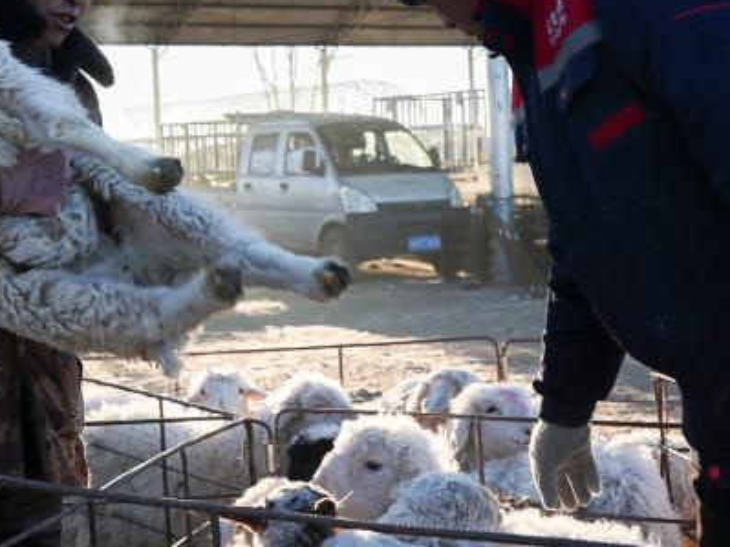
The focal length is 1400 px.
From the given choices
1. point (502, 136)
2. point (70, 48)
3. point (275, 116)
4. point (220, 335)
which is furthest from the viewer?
point (275, 116)

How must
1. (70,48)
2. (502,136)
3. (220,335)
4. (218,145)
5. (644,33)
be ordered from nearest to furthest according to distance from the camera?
(644,33), (70,48), (220,335), (502,136), (218,145)

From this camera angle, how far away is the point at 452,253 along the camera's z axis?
17.2 meters

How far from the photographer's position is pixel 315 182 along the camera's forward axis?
680 inches

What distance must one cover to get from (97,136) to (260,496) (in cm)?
157

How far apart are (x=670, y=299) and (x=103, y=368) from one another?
29.7ft

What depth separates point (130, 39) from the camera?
2519 centimetres

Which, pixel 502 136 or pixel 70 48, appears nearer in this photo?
pixel 70 48

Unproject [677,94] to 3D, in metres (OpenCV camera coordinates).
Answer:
(0.47, -0.27, 2.07)

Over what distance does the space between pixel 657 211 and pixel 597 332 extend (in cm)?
70

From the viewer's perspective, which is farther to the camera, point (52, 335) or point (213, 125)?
point (213, 125)

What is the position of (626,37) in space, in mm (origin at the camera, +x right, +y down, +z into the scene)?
(408, -368, 2151)

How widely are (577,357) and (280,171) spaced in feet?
49.5

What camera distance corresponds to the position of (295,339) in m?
12.5

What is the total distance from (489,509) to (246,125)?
17.9m

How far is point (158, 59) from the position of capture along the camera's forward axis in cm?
2661

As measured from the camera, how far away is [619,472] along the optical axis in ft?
14.4

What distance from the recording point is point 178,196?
265cm

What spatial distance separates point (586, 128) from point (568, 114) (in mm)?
41

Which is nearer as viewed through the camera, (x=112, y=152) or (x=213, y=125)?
(x=112, y=152)

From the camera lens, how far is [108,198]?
271 cm

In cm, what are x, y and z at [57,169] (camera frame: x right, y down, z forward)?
(-57, -20, 265)

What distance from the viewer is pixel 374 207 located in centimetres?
1673
